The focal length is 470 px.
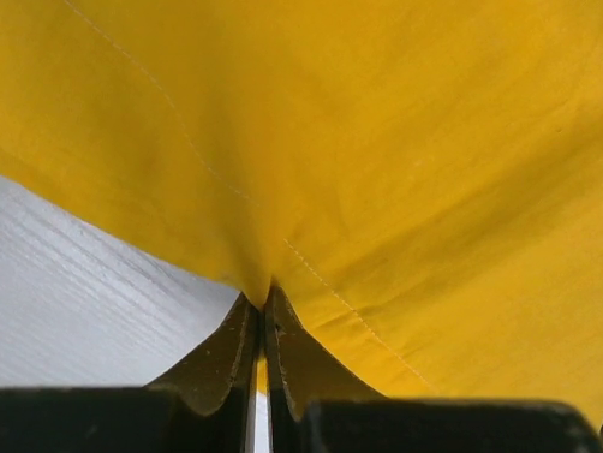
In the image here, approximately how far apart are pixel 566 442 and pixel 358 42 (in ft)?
0.335

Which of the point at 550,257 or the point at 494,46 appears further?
the point at 550,257

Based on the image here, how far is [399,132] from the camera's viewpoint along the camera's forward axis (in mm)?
129

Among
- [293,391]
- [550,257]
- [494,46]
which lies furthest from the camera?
[550,257]

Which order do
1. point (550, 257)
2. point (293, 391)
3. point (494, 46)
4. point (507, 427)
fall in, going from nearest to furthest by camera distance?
1. point (507, 427)
2. point (293, 391)
3. point (494, 46)
4. point (550, 257)

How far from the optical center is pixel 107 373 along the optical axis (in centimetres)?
15.8

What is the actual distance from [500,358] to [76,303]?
0.488ft

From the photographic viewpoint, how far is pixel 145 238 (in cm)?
13.5

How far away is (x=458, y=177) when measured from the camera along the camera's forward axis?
138 mm

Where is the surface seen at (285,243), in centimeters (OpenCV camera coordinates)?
(-0.5, 0.5, 13.9)

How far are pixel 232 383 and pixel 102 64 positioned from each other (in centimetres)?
8.2

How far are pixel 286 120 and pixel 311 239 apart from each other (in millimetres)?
37

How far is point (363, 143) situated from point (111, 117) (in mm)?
66

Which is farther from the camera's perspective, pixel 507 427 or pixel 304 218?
pixel 304 218

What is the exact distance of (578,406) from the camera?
0.641 feet

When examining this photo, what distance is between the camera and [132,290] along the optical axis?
143 mm

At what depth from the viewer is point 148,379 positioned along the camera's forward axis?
163mm

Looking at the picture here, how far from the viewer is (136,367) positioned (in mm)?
159

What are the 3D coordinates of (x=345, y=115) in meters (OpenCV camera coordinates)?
(0.011, -0.029, 0.124)

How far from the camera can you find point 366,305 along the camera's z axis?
6.08 inches

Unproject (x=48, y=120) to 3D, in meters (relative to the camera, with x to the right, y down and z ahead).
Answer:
(-0.064, -0.027, 0.115)

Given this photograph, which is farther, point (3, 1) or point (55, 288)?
point (55, 288)
